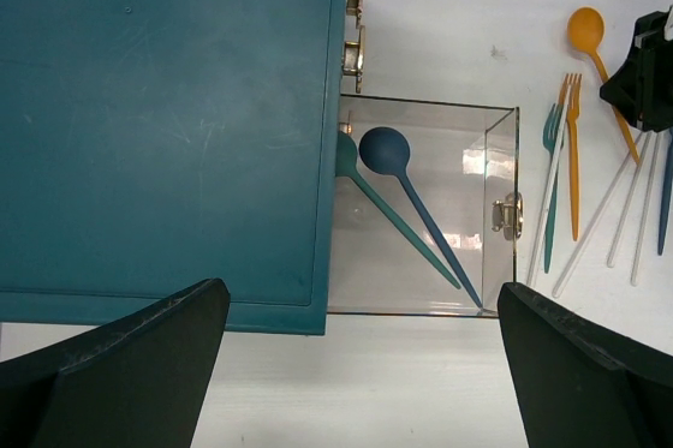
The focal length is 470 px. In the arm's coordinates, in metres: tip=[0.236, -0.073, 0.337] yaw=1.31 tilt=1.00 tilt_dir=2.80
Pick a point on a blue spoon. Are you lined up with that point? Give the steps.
Blue spoon: pixel (391, 151)
Spot straight below the gripper: (333, 289)
Offset right in the picture ≈ 0.042 m
Offset up in the picture ≈ 0.112 m
Picture right, in the arm's axes = (cos(yaw), sin(yaw)) = (cos(1.31), sin(1.31)) = (0.258, 0.966)
Picture up, in the arm's axes = (-sin(yaw), cos(yaw)) = (-0.966, 0.258)
Move = offset right × picture right + offset up × picture up = 0.042 × (0.258, 0.966) + 0.112 × (-0.966, 0.258) = (-0.097, 0.069) m
Target = tip + move = (0.236, -0.073) + (-0.097, 0.069) = (0.139, -0.004) m
Distance to move = √((-0.097)² + 0.069²) = 0.119 m
Lined up (within 0.02 m)? 0.119 ≥ 0.02, so no
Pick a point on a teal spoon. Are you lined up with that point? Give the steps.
Teal spoon: pixel (385, 211)
Spot straight below the gripper: (333, 289)
Offset right in the picture ≈ 0.040 m
Offset up in the picture ≈ 0.064 m
Picture right, in the arm's axes = (cos(yaw), sin(yaw)) = (cos(1.31), sin(1.31)) = (0.258, 0.966)
Picture up, in the arm's axes = (-sin(yaw), cos(yaw)) = (-0.966, 0.258)
Move = offset right × picture right + offset up × picture up = 0.040 × (0.258, 0.966) + 0.064 × (-0.966, 0.258) = (-0.052, 0.055) m
Target = tip + move = (0.236, -0.073) + (-0.052, 0.055) = (0.184, -0.018) m
Distance to move = √((-0.052)² + 0.055²) = 0.076 m
Lined up (within 0.02 m)? 0.076 ≥ 0.02, so no
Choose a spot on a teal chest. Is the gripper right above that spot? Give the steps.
Teal chest: pixel (168, 120)
Spot straight below the gripper: (333, 289)
Offset right in the picture ≈ -0.093 m
Offset up in the picture ≈ 0.086 m
Picture right, in the arm's axes = (cos(yaw), sin(yaw)) = (cos(1.31), sin(1.31)) = (0.258, 0.966)
Picture up, in the arm's axes = (-sin(yaw), cos(yaw)) = (-0.966, 0.258)
Move = offset right × picture right + offset up × picture up = -0.093 × (0.258, 0.966) + 0.086 × (-0.966, 0.258) = (-0.107, -0.068) m
Target = tip + move = (0.236, -0.073) + (-0.107, -0.068) = (0.129, -0.141) m
Distance to move = √((-0.107)² + (-0.068)²) = 0.127 m
Lined up (within 0.02 m)? 0.127 ≥ 0.02, so no
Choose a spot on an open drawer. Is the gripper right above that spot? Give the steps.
Open drawer: pixel (511, 151)
Spot straight below the gripper: (333, 289)
Offset right in the picture ≈ 0.185 m
Offset up in the picture ≈ 0.145 m
Picture right, in the arm's axes = (cos(yaw), sin(yaw)) = (cos(1.31), sin(1.31)) = (0.258, 0.966)
Picture up, in the arm's axes = (-sin(yaw), cos(yaw)) = (-0.966, 0.258)
Move = offset right × picture right + offset up × picture up = 0.185 × (0.258, 0.966) + 0.145 × (-0.966, 0.258) = (-0.092, 0.216) m
Target = tip + move = (0.236, -0.073) + (-0.092, 0.216) = (0.144, 0.143) m
Distance to move = √((-0.092)² + 0.216²) = 0.235 m
Lined up (within 0.02 m)? 0.235 ≥ 0.02, so no
